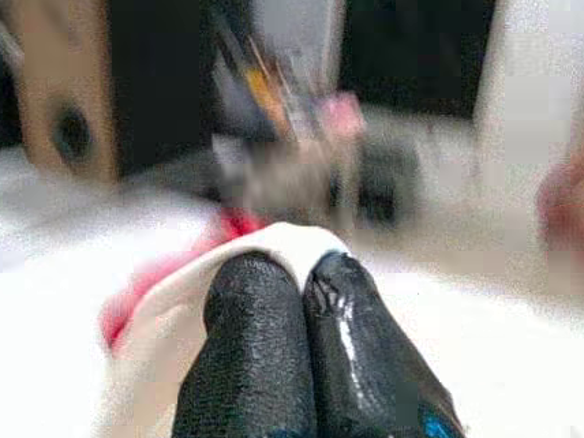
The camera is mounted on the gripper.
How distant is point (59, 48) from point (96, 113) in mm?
121 mm
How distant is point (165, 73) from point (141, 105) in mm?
74 mm
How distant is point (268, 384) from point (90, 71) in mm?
866 mm
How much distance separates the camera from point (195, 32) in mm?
947 mm
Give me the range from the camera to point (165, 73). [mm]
911 mm
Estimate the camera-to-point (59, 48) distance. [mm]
853 mm
